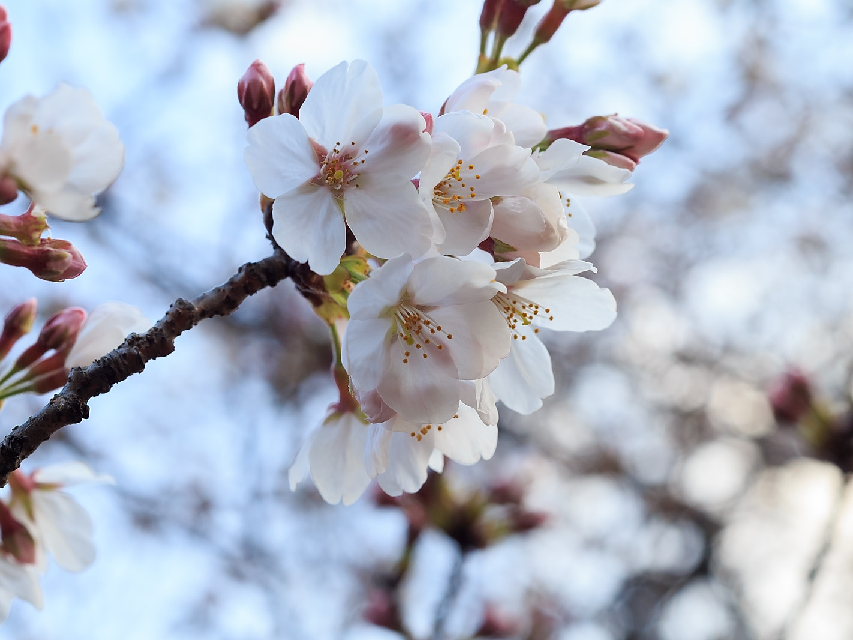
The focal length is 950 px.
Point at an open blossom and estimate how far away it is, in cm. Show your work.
Location: (342, 172)
Endpoints: (328, 73), (335, 268)
Size in pixels = sqrt((335 - 328)^2 + (268 - 73)^2) = 195 px
Actual size: about 3.1 cm
Depth = focal length * actual size / size in pixels = 950 * 3.1 / 195 = 15.1 cm
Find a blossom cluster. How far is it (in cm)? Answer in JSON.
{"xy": [439, 233], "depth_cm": 14.5}
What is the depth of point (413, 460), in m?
0.17
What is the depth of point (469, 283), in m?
0.14
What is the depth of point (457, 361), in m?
0.15
